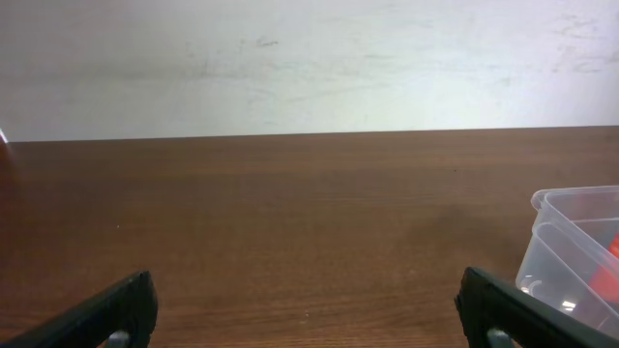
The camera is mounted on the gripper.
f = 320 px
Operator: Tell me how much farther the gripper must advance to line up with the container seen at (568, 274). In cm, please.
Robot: 11.1 centimetres along the approach axis.
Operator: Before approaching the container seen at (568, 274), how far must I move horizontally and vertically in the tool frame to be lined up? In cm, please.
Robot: The gripper should go 19.9 centimetres to the right and 10.2 centimetres down.
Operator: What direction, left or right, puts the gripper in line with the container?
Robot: Right, judging by the image.
